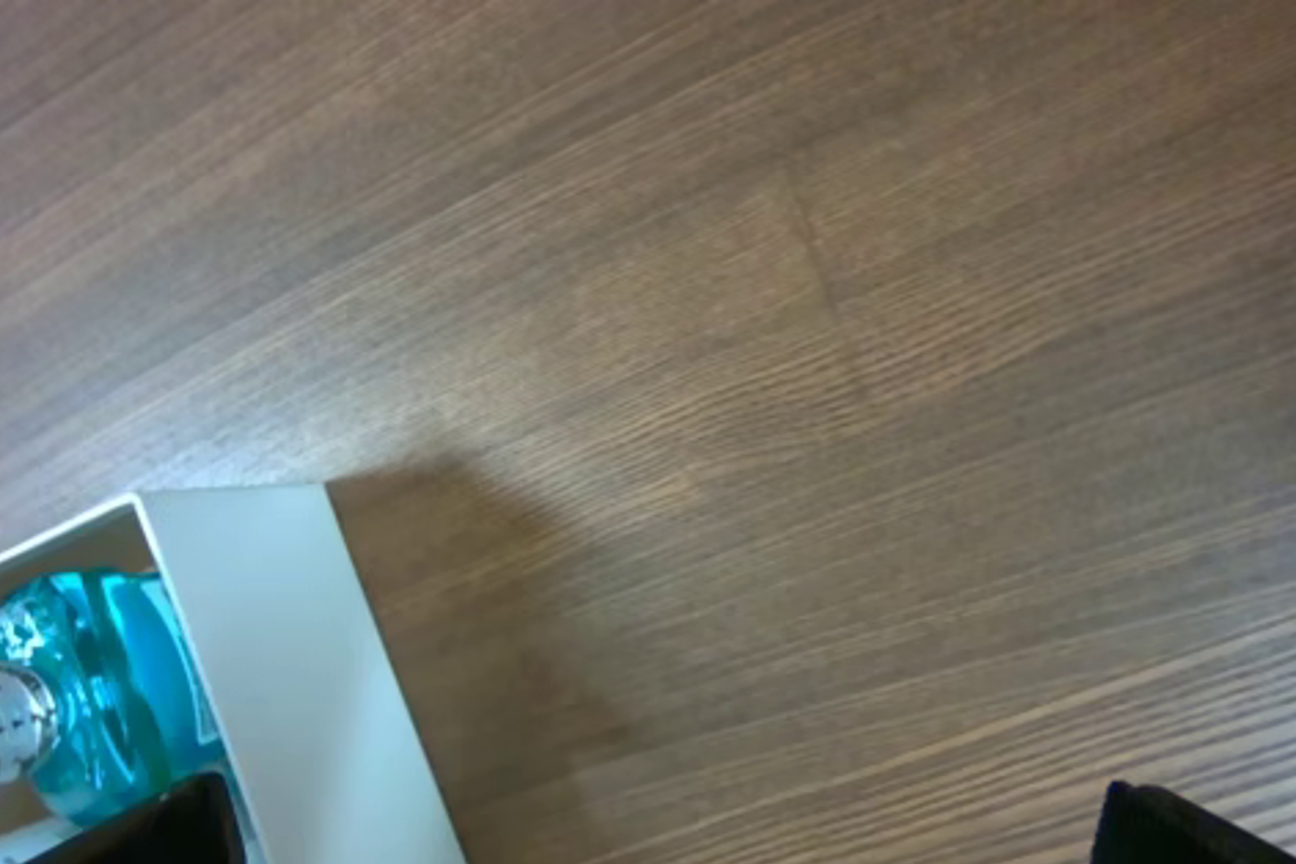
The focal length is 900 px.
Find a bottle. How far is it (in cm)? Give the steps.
Location: (83, 716)
Endpoints: (53, 813), (100, 570)
Size in the image = sqrt((100 - 53)^2 + (813 - 570)^2) = 248 px
Real size ≈ 7.1 cm
Distance = focal length * real size / size in the image = 900 * 7.1 / 248 = 25.8 cm
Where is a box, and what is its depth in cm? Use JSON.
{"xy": [243, 546], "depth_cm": 32.0}
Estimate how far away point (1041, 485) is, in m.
0.323
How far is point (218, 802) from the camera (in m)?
0.091
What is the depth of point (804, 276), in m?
0.338
